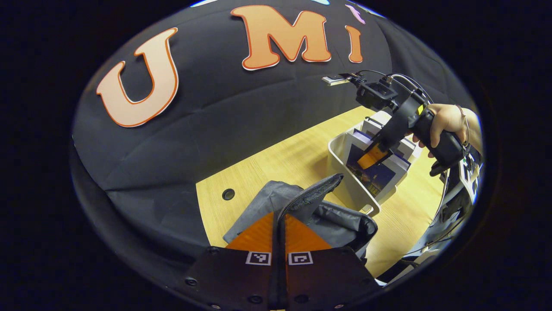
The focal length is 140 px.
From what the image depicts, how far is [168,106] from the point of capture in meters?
0.28

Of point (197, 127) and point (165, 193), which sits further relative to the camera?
point (165, 193)

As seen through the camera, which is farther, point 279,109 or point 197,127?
point 279,109

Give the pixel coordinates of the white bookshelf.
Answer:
(340, 149)

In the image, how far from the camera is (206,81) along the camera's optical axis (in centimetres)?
29.6

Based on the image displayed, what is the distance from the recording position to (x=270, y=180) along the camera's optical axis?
53.6cm

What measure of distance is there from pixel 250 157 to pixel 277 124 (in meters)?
0.21

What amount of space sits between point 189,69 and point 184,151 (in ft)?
1.07

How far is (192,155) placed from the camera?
0.46 m

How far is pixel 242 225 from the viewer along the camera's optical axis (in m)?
0.39

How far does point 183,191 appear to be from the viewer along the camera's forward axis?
1.788 feet

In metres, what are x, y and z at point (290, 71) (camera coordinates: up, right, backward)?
(0.351, 0.054, -0.401)

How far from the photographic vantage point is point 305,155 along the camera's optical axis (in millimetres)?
584

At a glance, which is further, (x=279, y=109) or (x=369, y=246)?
(x=279, y=109)

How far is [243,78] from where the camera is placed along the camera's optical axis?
0.34m

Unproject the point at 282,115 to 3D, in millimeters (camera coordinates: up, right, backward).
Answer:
(201, 29, -544)

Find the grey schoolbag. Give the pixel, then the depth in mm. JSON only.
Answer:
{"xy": [327, 216], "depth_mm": 342}

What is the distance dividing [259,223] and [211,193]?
1.701ft

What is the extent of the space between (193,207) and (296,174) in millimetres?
572
